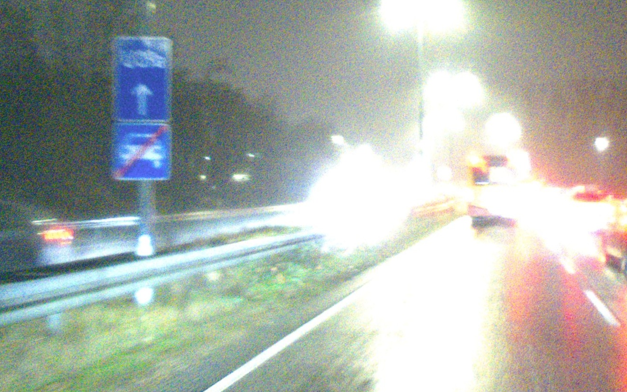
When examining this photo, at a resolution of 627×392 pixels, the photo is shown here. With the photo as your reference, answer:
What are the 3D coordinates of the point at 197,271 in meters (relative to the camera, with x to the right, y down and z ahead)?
(-1.38, 0.85, 9.25)

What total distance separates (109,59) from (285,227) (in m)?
5.55

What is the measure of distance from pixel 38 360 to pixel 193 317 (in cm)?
264

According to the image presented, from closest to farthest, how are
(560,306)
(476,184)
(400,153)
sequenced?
(560,306) < (476,184) < (400,153)

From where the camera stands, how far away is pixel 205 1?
860 centimetres

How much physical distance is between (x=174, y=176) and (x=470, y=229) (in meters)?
28.1

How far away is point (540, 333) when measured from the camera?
27.4ft

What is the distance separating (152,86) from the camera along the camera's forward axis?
339 inches

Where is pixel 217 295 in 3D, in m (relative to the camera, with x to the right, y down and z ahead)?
(-1.25, 1.25, 10.16)

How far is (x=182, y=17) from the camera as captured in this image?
858cm

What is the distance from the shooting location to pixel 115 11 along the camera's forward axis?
8582 mm

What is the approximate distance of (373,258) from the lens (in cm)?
1651

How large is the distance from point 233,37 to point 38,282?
3.31 metres

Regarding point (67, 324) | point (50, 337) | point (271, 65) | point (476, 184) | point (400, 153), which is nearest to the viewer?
point (50, 337)

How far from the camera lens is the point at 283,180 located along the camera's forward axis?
6279 cm

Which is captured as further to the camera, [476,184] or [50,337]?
[476,184]

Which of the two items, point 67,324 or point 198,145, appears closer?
point 67,324

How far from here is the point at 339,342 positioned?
778 centimetres

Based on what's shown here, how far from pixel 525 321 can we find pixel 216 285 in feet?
13.6

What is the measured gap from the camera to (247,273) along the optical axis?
11.4 meters

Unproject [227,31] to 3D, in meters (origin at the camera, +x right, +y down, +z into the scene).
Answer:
(-0.96, -1.76, 8.62)

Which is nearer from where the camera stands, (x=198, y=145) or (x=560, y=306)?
(x=198, y=145)

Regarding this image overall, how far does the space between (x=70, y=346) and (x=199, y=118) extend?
3.09 m
